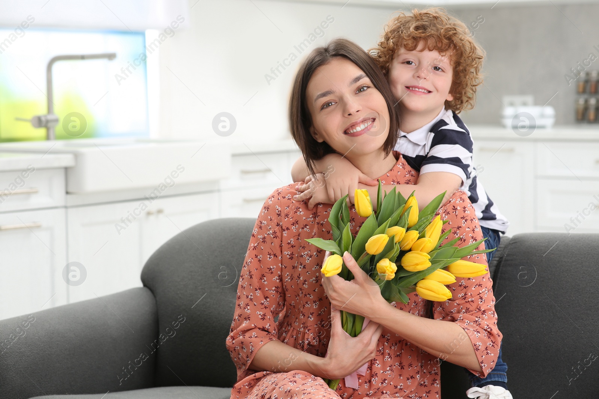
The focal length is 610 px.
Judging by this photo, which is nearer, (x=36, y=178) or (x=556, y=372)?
(x=556, y=372)

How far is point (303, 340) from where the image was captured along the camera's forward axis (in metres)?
1.25

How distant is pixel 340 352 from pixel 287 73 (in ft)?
10.3

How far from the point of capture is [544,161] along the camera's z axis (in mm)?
3918

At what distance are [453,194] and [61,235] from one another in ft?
6.03

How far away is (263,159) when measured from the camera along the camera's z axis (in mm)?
3303

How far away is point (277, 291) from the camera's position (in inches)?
51.3

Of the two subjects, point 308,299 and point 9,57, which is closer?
point 308,299

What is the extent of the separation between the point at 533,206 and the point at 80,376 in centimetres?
327

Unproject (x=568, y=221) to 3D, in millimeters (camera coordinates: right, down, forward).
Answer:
(1718, 144, 3902)

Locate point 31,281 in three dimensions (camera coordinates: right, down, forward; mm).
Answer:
(-1085, 330, 2469)

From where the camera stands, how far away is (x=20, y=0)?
2877 millimetres

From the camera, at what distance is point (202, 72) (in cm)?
360

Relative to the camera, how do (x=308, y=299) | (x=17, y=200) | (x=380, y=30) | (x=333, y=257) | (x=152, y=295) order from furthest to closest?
(x=380, y=30), (x=17, y=200), (x=152, y=295), (x=308, y=299), (x=333, y=257)

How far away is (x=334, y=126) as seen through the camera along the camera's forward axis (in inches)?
47.3

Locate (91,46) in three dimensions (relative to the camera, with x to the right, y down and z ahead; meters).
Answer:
(-1.15, -0.84, 3.36)

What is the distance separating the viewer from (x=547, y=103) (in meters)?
4.60

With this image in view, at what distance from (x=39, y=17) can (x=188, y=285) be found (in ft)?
6.24

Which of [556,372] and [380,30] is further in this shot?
[380,30]

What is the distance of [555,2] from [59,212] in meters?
3.73

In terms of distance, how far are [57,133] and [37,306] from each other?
111 cm

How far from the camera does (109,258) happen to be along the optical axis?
270 cm

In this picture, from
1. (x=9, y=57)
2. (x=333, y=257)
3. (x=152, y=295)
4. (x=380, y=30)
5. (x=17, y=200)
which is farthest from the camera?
(x=380, y=30)
